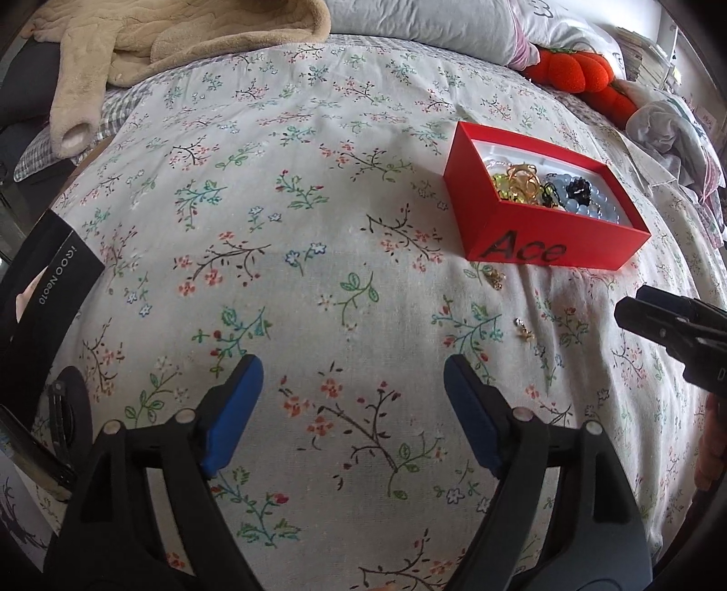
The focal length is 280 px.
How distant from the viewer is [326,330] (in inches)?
5.62

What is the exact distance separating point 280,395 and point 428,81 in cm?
43.6

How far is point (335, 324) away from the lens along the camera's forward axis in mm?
145

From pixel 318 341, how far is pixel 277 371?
0.026 meters

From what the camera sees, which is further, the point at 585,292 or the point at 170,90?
the point at 170,90

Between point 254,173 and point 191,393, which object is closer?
point 191,393

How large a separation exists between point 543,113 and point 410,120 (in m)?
0.290

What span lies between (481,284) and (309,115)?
0.807 ft

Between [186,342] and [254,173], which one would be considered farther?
[254,173]

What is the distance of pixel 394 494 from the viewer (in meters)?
0.099

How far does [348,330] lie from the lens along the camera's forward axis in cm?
14.4

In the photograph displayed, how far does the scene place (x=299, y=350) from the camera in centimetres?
13.5

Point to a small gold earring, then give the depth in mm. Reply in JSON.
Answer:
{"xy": [495, 277], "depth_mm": 169}

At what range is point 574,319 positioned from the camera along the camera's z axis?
0.494 ft

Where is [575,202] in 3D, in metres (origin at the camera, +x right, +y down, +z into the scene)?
(0.168, -0.063, 0.153)

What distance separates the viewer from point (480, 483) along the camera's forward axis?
0.101m

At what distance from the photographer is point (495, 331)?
14.9cm

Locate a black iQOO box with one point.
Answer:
[49,282]

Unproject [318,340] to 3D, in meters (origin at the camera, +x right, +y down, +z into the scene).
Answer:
(-0.017, 0.027, 0.139)
